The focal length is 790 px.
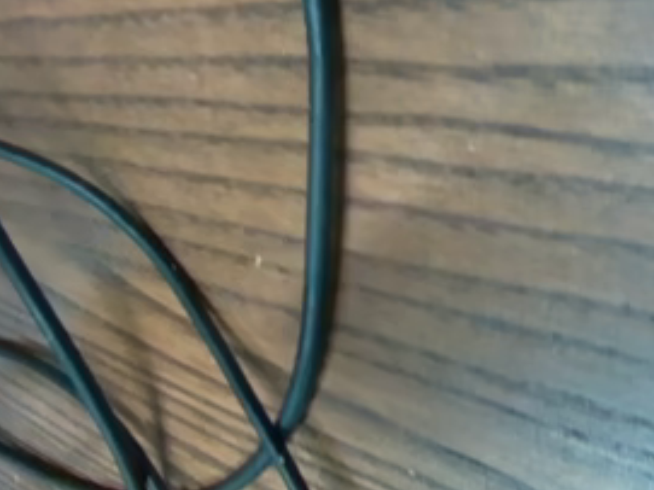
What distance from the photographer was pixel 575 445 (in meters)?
0.113

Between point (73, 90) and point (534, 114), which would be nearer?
point (534, 114)

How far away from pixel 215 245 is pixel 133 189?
0.077 ft

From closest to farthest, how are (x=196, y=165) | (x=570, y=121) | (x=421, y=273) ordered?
1. (x=570, y=121)
2. (x=421, y=273)
3. (x=196, y=165)

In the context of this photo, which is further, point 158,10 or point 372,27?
point 158,10

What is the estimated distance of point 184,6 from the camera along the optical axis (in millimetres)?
137

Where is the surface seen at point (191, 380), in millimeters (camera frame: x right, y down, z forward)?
(-28, 28, 167)

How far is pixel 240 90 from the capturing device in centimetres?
13.4

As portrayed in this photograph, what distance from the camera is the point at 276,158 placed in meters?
0.134

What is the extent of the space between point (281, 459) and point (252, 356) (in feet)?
0.067

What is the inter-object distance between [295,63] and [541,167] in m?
0.044

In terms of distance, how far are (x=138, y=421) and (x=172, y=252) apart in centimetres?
4.9

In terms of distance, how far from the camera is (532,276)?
0.110m

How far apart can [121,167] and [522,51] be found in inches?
3.54

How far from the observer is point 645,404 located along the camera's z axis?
10.4 cm

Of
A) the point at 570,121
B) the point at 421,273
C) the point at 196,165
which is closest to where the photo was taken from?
the point at 570,121

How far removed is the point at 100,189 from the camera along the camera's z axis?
6.60 inches

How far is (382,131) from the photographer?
119 millimetres

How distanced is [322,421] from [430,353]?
31mm

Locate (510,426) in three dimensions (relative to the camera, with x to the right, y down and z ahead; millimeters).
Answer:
(29, 28, 120)

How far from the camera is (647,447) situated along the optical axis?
106 mm

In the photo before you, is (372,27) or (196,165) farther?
(196,165)

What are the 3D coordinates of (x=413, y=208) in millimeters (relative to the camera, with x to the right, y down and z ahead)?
(14, -6, 119)
